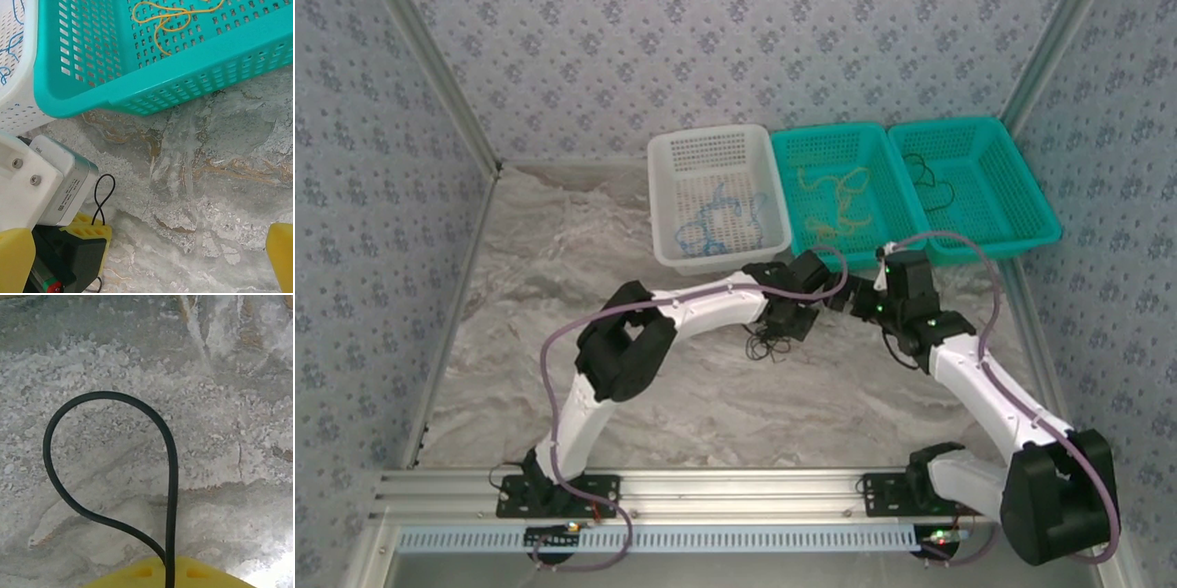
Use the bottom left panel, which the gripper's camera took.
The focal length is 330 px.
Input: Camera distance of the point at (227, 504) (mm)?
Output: around 100 millimeters
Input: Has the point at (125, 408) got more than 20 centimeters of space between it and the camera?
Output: no
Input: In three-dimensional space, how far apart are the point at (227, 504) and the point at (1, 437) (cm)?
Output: around 7.2 centimeters
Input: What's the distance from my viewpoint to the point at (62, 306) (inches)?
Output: around 3.9 inches
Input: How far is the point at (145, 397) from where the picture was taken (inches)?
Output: around 3.9 inches
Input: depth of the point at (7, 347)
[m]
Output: around 0.099 meters
